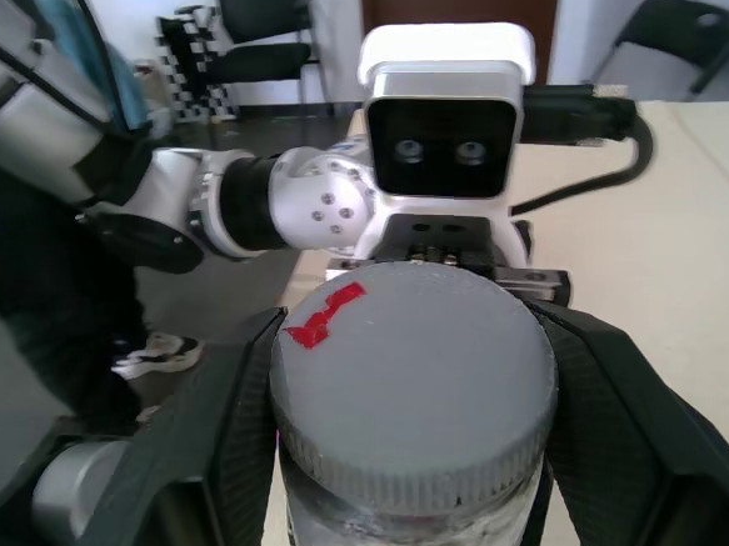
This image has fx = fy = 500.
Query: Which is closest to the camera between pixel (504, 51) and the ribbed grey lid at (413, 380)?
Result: The ribbed grey lid at (413, 380)
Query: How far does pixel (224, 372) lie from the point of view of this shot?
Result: 7.3 centimeters
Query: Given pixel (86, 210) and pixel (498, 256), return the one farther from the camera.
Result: Pixel (86, 210)
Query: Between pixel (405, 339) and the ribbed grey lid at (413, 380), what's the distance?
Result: 0.8 centimeters
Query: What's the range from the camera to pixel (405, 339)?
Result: 8.3 centimeters
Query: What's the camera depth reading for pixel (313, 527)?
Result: 8.1 centimeters
